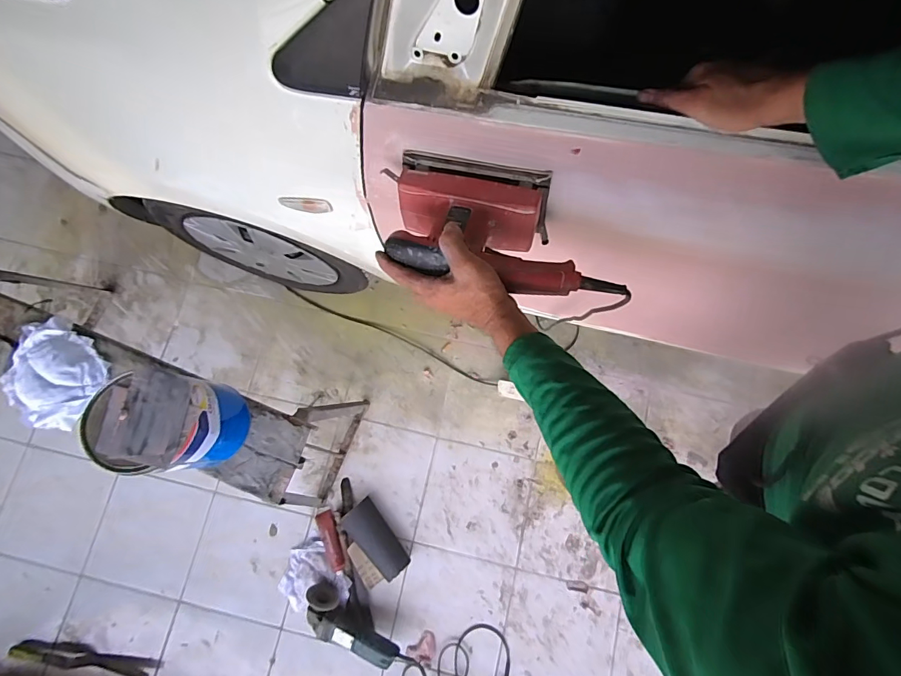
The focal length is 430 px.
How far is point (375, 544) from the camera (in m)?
1.201
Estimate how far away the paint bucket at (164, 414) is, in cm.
76.9
